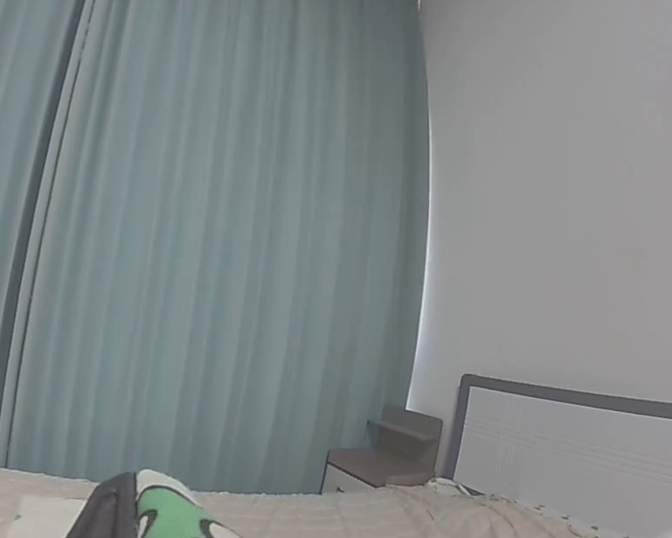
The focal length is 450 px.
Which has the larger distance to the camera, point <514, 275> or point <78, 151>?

point <514, 275>

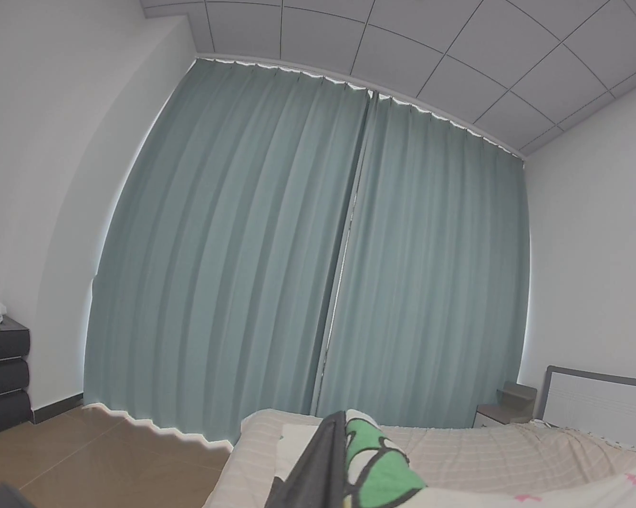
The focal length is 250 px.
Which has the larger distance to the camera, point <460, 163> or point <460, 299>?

point <460, 163>

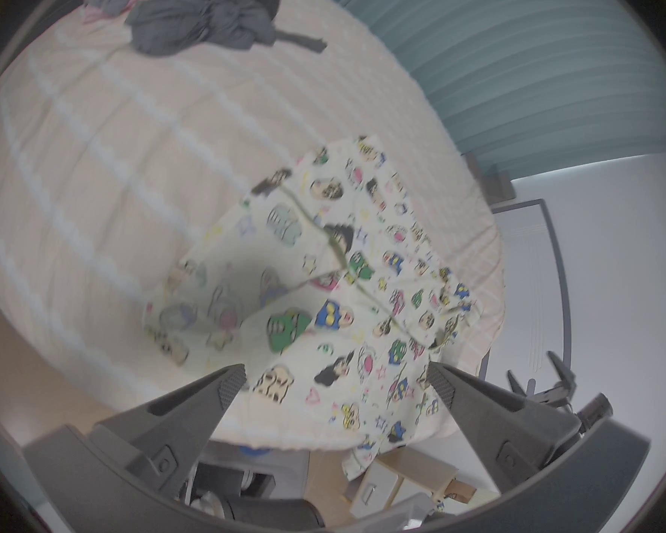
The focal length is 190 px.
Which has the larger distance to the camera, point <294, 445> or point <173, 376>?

point <294, 445>

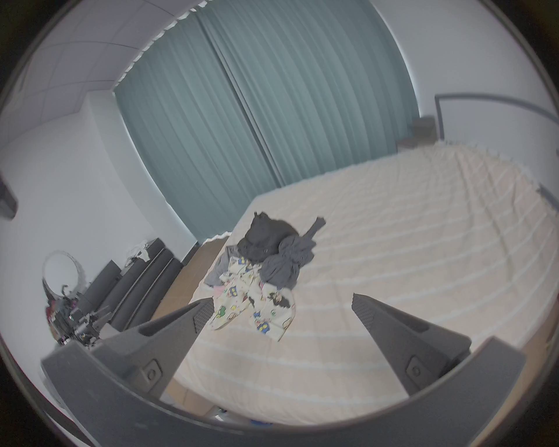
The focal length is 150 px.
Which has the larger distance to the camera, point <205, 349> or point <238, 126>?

point <238, 126>

